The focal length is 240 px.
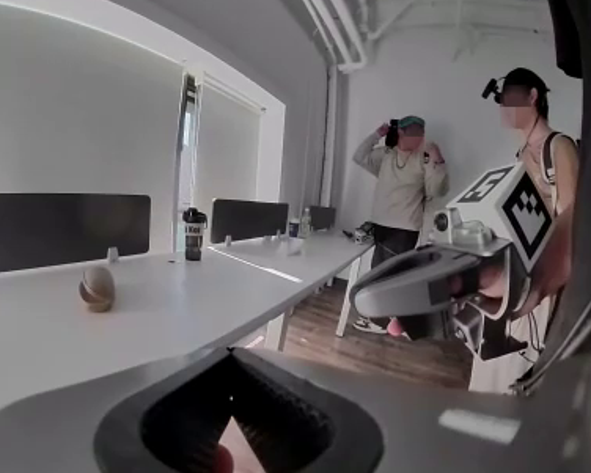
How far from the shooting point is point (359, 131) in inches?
110.61

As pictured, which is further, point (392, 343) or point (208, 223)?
point (392, 343)

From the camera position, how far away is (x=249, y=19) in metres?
1.24

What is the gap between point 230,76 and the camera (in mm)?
1208

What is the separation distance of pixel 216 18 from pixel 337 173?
2.14 metres

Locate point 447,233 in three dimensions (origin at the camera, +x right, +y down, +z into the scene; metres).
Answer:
(0.153, -0.003, 0.231)

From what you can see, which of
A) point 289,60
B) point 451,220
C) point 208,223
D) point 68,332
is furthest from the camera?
point 289,60

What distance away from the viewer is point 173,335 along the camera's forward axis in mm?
394

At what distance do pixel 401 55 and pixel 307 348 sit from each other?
3346 mm

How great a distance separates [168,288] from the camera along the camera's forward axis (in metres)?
0.59

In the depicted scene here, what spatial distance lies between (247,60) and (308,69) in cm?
104.8

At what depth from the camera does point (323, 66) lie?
2429 millimetres

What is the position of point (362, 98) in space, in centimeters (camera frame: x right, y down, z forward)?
(88.1, -167.7, 274.3)

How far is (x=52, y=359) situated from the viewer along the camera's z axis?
22.2 cm

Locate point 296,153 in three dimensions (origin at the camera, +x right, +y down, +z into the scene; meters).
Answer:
(0.023, -0.707, 1.983)

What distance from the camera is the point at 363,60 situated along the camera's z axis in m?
2.47

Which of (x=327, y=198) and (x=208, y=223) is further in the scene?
(x=327, y=198)

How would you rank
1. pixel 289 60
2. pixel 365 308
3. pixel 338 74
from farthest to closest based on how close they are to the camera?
1. pixel 338 74
2. pixel 289 60
3. pixel 365 308

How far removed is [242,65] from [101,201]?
45.01 inches

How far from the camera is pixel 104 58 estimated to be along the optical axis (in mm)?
616

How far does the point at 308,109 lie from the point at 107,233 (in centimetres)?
208.7

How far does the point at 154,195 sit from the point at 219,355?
3.638ft

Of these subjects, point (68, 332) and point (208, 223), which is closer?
point (68, 332)
